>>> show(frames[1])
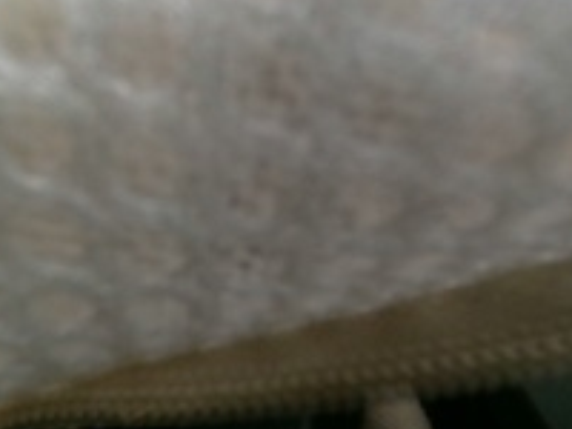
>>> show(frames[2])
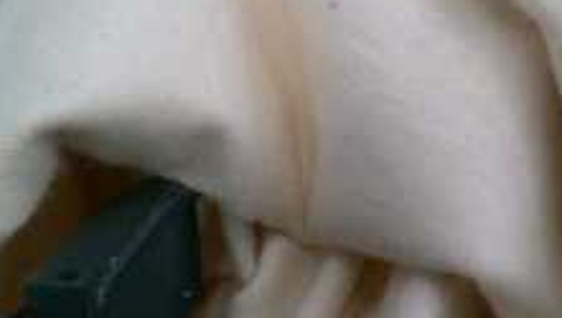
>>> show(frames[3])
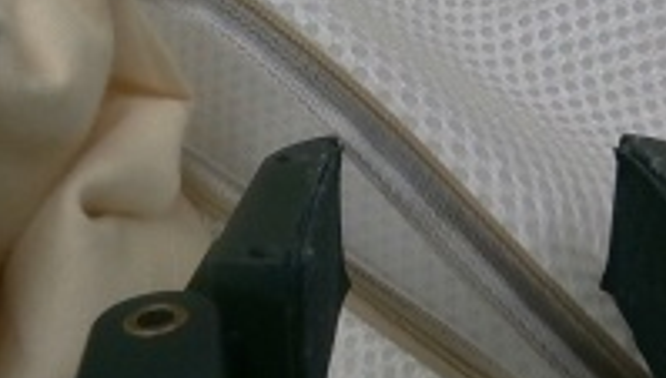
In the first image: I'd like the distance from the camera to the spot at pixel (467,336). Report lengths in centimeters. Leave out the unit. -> 6.0
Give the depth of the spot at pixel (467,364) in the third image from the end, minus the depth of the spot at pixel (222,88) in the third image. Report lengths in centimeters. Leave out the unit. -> -7.3
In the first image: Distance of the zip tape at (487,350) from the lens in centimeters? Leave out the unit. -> 5.9
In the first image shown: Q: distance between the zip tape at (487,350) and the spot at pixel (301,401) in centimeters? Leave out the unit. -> 2.0
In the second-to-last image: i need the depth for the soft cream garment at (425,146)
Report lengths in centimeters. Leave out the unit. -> 7.7
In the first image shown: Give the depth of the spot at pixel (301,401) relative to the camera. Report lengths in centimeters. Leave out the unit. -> 6.4
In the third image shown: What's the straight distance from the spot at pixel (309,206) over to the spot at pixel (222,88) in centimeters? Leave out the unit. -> 5.5
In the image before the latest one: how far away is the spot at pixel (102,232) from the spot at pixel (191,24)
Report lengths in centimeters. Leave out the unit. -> 3.4
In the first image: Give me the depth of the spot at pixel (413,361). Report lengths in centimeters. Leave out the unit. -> 6.1
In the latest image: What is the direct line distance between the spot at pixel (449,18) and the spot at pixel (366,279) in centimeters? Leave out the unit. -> 6.0
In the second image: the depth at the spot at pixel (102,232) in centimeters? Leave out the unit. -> 8.3
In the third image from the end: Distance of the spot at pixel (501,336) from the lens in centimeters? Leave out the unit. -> 5.9
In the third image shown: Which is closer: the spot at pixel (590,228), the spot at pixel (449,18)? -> spot at pixel (590,228)
